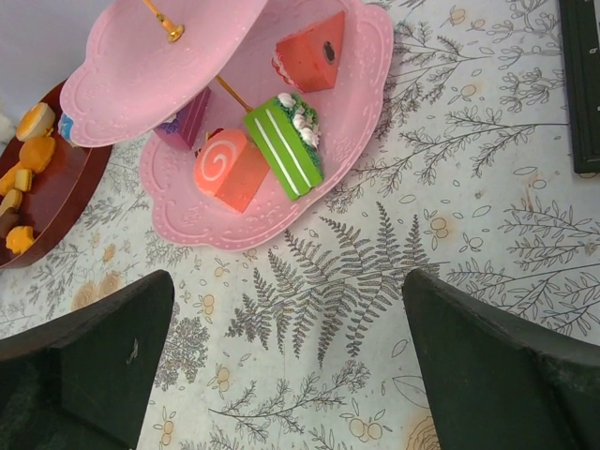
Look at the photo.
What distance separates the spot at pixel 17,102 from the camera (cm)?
About 69.9 cm from the camera.
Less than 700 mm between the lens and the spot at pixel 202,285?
Yes.
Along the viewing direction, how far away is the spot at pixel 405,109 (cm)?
The camera is 28.6 cm from the spot at pixel 405,109.
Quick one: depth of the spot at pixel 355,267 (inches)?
10.3 in or so.
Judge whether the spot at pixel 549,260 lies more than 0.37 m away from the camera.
No.
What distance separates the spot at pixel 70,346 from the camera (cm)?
The camera is 8.0 cm from the spot at pixel 70,346.
